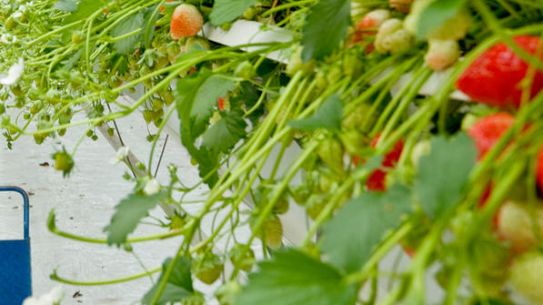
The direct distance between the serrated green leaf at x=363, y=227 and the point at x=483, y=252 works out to 5 centimetres.
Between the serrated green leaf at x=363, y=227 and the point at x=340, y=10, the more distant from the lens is the point at x=340, y=10.
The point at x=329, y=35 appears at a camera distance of 46 centimetres.
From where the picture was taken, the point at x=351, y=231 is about 31 centimetres away.
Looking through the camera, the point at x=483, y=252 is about 28 centimetres away.
